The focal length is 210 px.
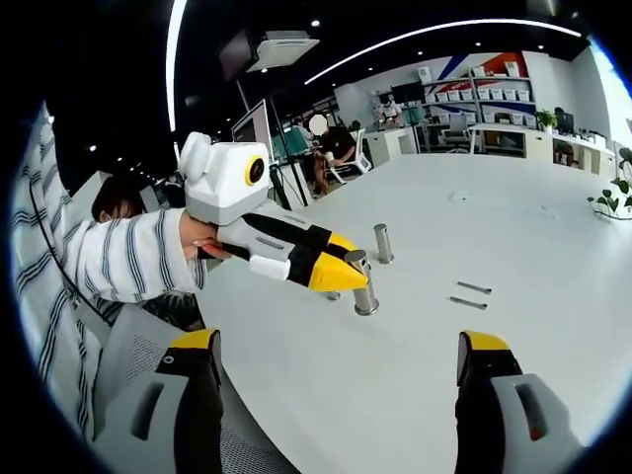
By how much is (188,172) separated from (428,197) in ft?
1.729

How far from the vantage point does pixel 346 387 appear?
0.582ft

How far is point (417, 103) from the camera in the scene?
3.797 m

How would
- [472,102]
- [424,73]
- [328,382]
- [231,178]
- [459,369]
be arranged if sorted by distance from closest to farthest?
1. [459,369]
2. [231,178]
3. [328,382]
4. [472,102]
5. [424,73]

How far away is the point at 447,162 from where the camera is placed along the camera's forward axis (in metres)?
0.739

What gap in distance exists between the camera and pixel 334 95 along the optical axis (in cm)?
498.6

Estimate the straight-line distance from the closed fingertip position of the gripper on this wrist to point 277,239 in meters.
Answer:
0.091

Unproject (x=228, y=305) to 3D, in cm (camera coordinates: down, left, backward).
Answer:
(12.3, 19.4, -35.6)

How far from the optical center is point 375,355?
20.1cm

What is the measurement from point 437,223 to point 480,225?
3.60 inches

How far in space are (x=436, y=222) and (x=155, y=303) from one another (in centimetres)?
92.8

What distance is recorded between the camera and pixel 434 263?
295 mm

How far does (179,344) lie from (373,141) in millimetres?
3812

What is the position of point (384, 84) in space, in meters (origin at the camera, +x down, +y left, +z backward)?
(-4.225, -1.478, -4.307)

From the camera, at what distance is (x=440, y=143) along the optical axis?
405.0 cm

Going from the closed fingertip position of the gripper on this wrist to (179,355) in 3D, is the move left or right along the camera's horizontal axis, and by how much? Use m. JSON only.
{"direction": "left", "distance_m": 0.073}

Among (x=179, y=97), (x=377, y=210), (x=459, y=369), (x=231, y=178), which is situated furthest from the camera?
(x=179, y=97)

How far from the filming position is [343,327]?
0.250m

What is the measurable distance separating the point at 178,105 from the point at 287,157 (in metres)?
3.461

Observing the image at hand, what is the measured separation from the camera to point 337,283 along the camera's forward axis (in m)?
0.166

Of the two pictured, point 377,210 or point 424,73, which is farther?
point 424,73

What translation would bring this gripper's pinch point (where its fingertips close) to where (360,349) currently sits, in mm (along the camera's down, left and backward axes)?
(61, -32, -89)

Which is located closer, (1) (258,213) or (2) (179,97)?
(1) (258,213)

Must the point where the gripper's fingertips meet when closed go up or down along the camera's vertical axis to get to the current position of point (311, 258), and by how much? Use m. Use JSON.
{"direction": "up", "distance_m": 0.049}

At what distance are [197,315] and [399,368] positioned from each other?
2.588 feet

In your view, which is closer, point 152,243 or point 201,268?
point 152,243

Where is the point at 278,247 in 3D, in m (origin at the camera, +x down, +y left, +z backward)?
(0.005, 0.041, -0.166)
